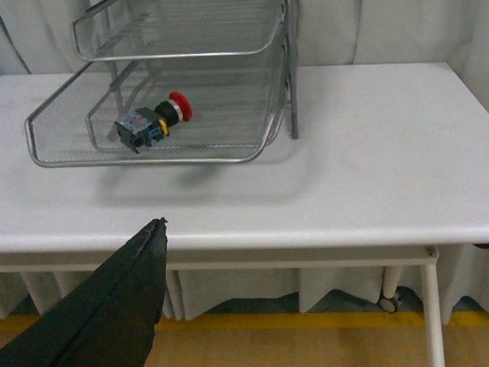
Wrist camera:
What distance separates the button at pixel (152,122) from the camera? Approximately 44.5 cm
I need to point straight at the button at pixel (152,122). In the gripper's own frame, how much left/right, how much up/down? 15.2 cm to the left; 14.9 cm down
